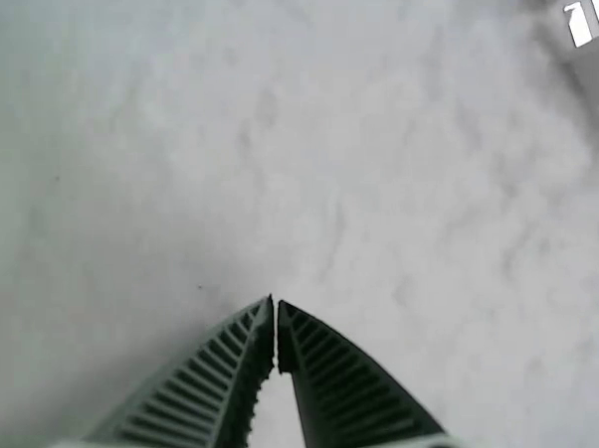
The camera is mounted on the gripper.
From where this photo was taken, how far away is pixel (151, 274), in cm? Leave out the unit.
14.1

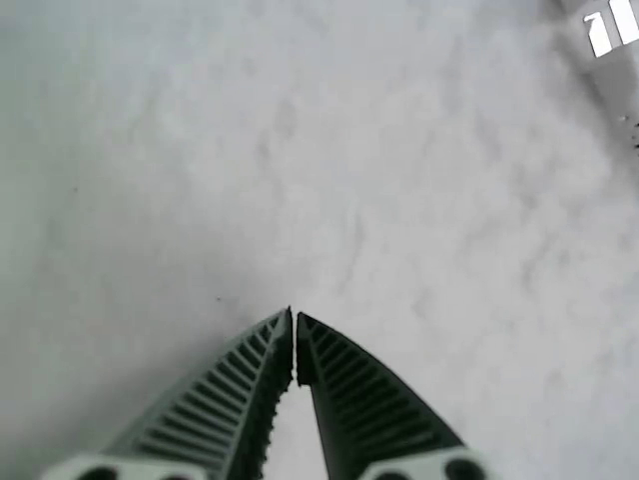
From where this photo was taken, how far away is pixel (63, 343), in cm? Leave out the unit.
13.5

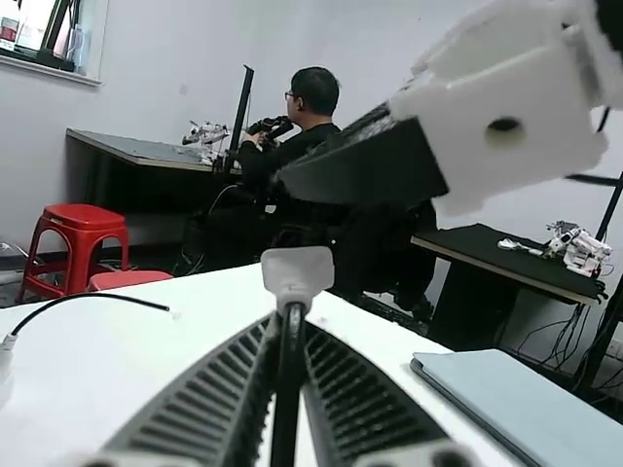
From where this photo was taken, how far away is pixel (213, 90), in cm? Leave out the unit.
238.1

